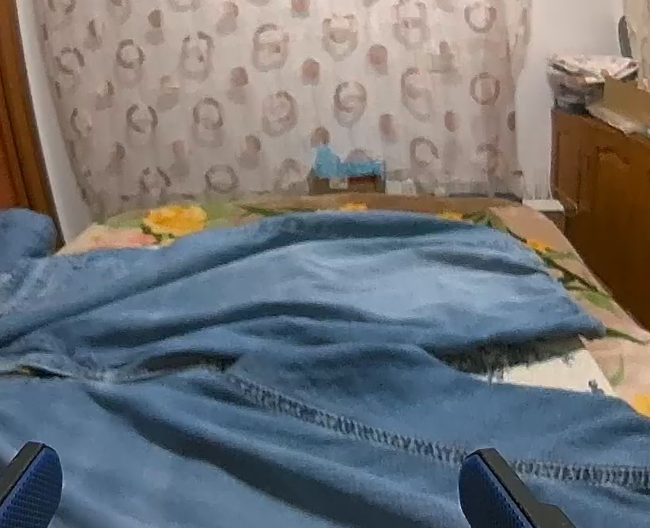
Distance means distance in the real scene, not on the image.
dist the point at (391, 460) to the point at (41, 137)? Tell me briefly.
Answer: I get 252 centimeters.
Which lies at the greater depth: the point at (391, 460) or the point at (204, 171)? Tell me briefly.
Answer: I think the point at (204, 171).
I want to know how far the point at (209, 45) is from the camera. Tell me briefly.
Answer: 200 centimeters or so.
Distance of the point at (387, 428) from the lens? Tell me briefly.
Answer: 26 centimeters.
how far away is the point at (209, 45) from the point at (44, 262)
Tell me briefly.
Answer: Somewhere around 182 centimeters.
